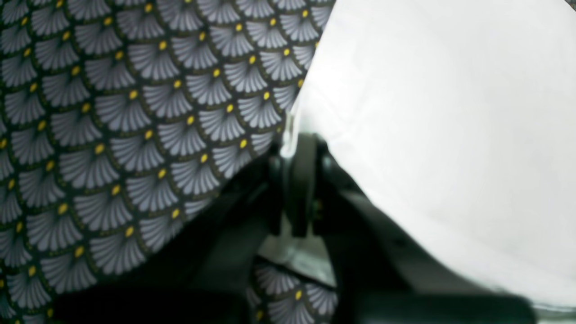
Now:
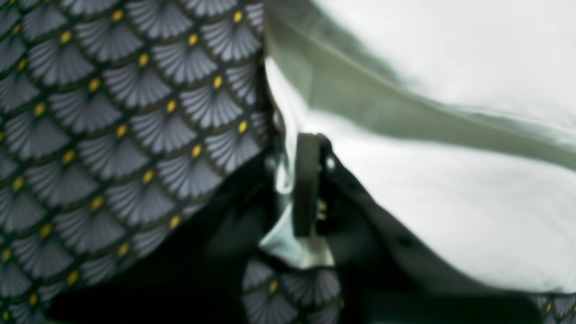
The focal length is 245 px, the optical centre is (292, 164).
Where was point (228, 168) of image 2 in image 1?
[227, 174]
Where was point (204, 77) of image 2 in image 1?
[221, 103]
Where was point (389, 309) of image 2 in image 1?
on the gripper
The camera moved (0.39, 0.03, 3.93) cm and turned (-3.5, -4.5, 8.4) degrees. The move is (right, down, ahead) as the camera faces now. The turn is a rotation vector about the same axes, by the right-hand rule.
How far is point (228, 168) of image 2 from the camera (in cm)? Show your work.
Match in image 1: (227, 174)
Lens distortion: small
Without the rotation = (227, 174) rotated by (3.5, 4.5, -8.4) degrees = (248, 167)
Parallax in x = 248 - 228 = 20 px
Pixels from centre = 248 - 292 = -44 px
Depth = (focal length * move right - pixels from centre * move ahead) / parallax = (245 * 0.39 - (-44) * 3.93) / 20 = (95.55 - (-172.92)) / 20 = 268.47 / 20 = 13.4 cm
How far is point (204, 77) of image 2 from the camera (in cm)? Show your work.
Match in image 1: (221, 103)
Lens distortion: small
Without the rotation = (221, 103) rotated by (3.5, 4.5, -8.4) degrees = (231, 98)
Parallax in x = 231 - 204 = 27 px
Pixels from centre = 231 - 292 = -61 px
Depth = (focal length * move right - pixels from centre * move ahead) / parallax = (245 * 0.39 - (-61) * 3.93) / 27 = (95.55 - (-239.73)) / 27 = 335.28 / 27 = 12.4 cm
